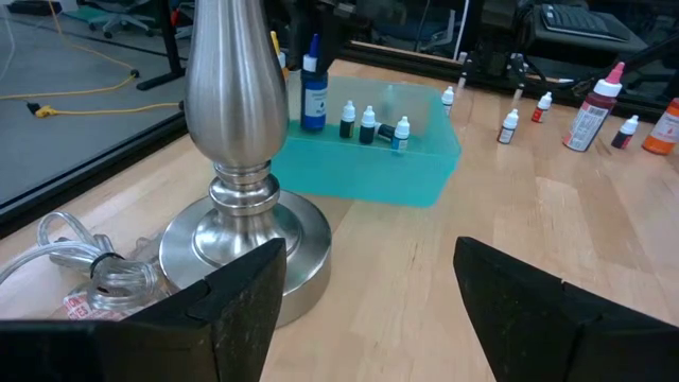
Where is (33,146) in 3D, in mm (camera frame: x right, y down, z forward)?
(-1691, -261, 1859)

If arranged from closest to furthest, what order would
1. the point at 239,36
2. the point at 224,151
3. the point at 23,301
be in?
the point at 239,36, the point at 224,151, the point at 23,301

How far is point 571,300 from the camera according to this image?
0.223 feet

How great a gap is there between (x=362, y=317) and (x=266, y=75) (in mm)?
178

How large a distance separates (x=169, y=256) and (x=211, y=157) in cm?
9.2

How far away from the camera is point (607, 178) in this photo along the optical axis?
44.5cm

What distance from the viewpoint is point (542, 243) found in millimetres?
334

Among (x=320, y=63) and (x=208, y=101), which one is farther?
(x=320, y=63)

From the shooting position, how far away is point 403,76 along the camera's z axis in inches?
27.87

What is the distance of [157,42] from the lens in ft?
11.480

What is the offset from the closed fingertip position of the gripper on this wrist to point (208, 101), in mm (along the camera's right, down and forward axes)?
(-79, -67, 66)

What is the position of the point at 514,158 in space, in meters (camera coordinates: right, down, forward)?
(0.233, -0.049, 0.466)

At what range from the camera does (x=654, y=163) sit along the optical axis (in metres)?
0.490

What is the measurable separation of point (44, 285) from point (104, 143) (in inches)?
81.53

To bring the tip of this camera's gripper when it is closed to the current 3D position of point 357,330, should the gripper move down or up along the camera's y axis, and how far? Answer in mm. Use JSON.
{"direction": "down", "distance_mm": 77}

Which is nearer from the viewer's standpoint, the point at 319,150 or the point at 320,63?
the point at 319,150

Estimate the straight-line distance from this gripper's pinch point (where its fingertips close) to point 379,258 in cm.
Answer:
19.5

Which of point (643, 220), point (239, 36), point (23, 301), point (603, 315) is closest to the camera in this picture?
point (603, 315)

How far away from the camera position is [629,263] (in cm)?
32.1

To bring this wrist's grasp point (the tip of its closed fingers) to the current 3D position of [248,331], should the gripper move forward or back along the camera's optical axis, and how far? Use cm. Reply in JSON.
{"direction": "back", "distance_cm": 3.8}

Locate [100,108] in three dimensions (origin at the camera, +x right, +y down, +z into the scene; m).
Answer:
(-1.622, -0.575, 2.276)

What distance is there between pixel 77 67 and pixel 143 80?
625 millimetres

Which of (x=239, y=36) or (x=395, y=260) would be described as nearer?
(x=239, y=36)

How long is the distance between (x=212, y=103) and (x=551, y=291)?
16.6cm

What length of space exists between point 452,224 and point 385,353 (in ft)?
0.522

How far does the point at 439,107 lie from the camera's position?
413 millimetres

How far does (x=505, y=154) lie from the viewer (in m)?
0.472
